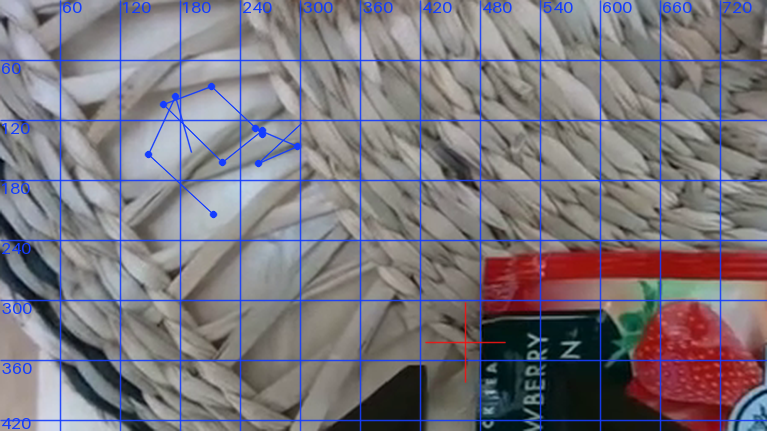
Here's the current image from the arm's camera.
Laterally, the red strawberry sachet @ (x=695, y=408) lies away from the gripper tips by 3.5 centimetres to the right.
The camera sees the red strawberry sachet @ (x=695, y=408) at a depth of 9.8 centimetres.
